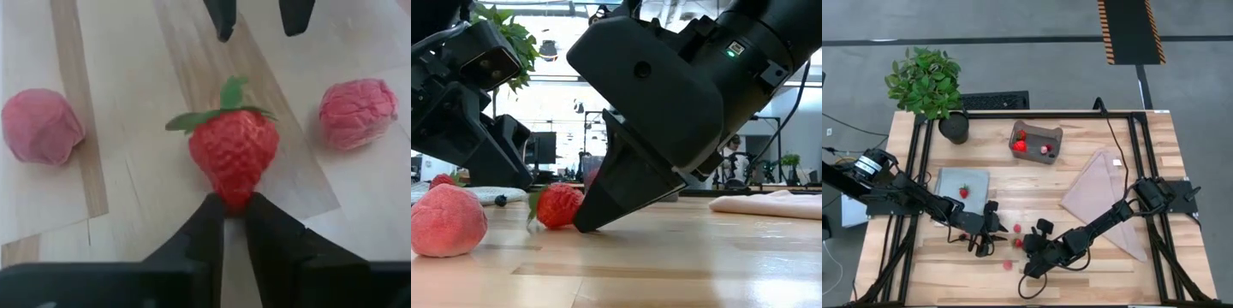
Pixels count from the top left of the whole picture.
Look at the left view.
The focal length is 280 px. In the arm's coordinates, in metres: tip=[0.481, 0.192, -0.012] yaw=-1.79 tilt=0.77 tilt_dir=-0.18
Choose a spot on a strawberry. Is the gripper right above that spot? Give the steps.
Strawberry: at (234, 154)
Where the gripper would land: (234, 202)
Gap right in the image ≈ 0.000 m
Gap up in the image ≈ 0.013 m
Image right, in the arm's axes = (cos(yaw), sin(yaw)) = (cos(-1.79), sin(-1.79)) = (-0.217, -0.976)
Image up, in the arm's axes = (-sin(yaw), cos(yaw)) = (0.976, -0.217)
Move = gap right × image right + gap up × image up = 0.000 × (-0.217, -0.976) + 0.013 × (0.976, -0.217) = (0.013, -0.003) m
Target = tip + move = (0.481, 0.192) + (0.013, -0.003) = (0.494, 0.189) m
Length of the move = √(0.013² + (-0.003)²) = 0.013 m
Lined up (within 0.02 m)? 0.013 < 0.02, so yes
